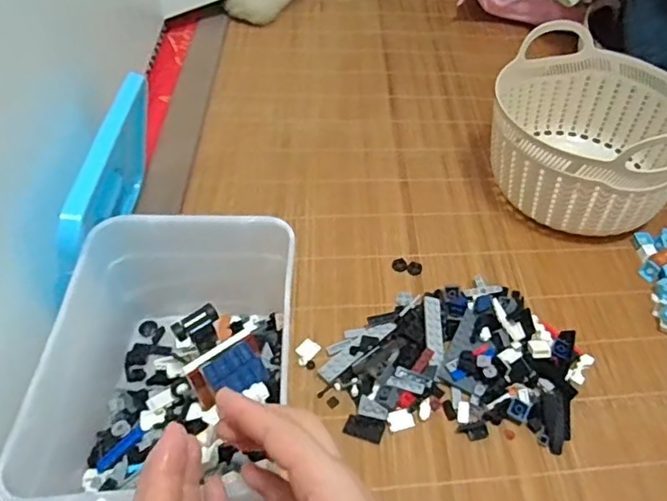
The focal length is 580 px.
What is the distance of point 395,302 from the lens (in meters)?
0.564

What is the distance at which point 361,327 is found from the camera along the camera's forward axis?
0.542m

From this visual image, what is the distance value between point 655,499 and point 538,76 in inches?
18.90

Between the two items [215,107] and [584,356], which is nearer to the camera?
[584,356]

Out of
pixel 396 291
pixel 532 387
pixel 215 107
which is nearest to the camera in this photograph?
pixel 532 387

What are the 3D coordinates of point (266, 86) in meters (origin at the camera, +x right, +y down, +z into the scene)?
(-0.089, -0.232, 0.824)

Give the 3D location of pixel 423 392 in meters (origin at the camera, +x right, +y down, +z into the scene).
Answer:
(0.078, 0.119, 0.489)

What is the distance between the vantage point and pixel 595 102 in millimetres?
692

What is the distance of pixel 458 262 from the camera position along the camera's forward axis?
596 millimetres

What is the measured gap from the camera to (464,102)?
791 mm

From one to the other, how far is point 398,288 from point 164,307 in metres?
0.214

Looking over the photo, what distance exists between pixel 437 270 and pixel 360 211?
11.7cm

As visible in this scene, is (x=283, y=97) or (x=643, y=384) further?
(x=283, y=97)

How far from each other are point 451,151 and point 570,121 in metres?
0.167

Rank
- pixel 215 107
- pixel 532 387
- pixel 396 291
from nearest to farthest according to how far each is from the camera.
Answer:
pixel 532 387 < pixel 396 291 < pixel 215 107

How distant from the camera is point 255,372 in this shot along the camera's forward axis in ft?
1.280

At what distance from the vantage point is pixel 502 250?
0.606m

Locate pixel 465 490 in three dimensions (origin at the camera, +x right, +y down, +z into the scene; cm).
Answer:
(10.4, 18.4, 44.6)

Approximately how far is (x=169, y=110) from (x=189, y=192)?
6.52 inches

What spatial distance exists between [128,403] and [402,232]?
0.299 m

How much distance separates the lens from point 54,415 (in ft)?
1.377

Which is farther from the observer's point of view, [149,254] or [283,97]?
[283,97]

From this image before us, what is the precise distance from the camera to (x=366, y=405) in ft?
1.594
